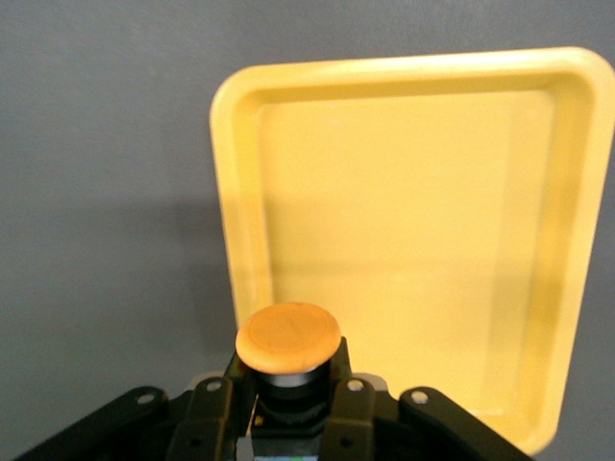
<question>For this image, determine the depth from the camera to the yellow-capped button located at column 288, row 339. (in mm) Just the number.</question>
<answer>134</answer>
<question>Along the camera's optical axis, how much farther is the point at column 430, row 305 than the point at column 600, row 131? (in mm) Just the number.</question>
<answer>77</answer>
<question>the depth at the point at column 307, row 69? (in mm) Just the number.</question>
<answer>242</answer>
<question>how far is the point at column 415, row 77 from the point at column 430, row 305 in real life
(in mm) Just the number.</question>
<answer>183</answer>
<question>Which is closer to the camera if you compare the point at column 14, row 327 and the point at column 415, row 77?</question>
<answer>point at column 415, row 77</answer>
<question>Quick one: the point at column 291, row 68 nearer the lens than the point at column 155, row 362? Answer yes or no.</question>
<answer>yes</answer>
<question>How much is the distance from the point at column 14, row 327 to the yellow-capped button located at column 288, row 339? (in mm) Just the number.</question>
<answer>365</answer>
